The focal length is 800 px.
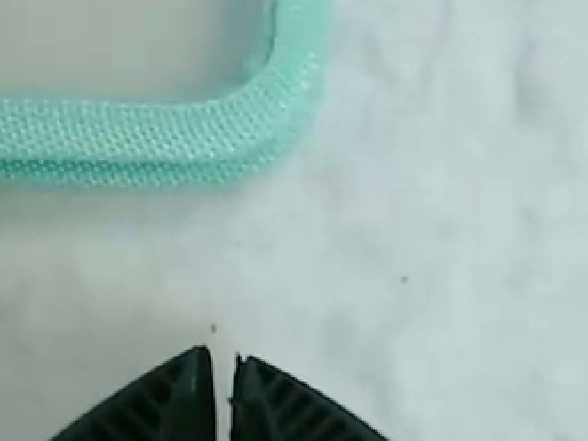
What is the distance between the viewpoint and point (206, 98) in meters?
0.151

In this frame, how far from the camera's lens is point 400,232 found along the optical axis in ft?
0.498

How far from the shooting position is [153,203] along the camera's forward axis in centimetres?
15.0

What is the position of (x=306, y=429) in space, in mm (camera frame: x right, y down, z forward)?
(2, 30, 113)

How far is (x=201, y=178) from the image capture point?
15.1 cm

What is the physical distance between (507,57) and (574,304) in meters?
0.049

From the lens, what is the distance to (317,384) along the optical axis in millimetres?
147

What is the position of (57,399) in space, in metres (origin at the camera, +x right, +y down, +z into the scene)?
(-0.043, 0.033, 0.144)

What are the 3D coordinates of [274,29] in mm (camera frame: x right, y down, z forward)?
(-4, -36, 153)

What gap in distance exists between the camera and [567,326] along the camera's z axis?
150mm

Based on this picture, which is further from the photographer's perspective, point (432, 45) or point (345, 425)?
point (432, 45)

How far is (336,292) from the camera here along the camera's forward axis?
5.88 inches

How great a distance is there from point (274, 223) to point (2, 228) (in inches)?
2.01

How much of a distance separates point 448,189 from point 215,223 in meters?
0.045

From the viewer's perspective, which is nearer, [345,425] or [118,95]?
[345,425]

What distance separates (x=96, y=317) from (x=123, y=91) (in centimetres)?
4.3

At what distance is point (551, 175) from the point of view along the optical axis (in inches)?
6.08

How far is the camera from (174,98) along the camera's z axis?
0.151 metres

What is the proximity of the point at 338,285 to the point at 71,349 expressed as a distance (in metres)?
0.051

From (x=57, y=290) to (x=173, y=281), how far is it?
21 mm
